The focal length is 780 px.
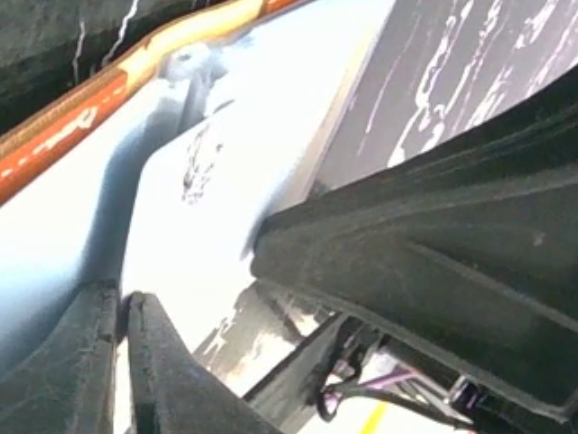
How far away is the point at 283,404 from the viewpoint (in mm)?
457

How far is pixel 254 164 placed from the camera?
6.78 inches

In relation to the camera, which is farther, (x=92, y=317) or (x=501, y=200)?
(x=501, y=200)

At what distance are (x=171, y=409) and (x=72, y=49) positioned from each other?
0.059 meters

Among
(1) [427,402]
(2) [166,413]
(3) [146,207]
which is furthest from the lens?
(1) [427,402]

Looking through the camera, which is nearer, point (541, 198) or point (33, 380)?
point (33, 380)

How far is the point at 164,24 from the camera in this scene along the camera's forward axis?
0.130m

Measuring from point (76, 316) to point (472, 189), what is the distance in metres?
0.096

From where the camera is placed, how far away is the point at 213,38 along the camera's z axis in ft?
0.452

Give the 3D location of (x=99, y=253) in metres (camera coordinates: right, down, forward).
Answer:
(-0.033, 0.006, 0.134)

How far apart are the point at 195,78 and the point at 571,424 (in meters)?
0.126

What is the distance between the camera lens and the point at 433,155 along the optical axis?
0.193 meters

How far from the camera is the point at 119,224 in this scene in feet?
0.446

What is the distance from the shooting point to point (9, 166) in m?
0.105

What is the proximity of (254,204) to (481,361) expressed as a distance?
66 mm

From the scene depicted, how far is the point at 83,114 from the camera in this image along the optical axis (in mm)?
115

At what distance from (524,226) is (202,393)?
11.2 cm

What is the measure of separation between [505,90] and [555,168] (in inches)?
12.33

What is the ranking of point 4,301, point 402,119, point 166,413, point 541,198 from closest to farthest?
point 166,413 < point 4,301 < point 541,198 < point 402,119

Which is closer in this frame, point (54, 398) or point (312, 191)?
point (54, 398)

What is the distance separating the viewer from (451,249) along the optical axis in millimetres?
191

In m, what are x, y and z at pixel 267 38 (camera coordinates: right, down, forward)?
(-0.005, -0.034, 0.148)

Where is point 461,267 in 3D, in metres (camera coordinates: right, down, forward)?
(0.038, 0.012, 0.191)
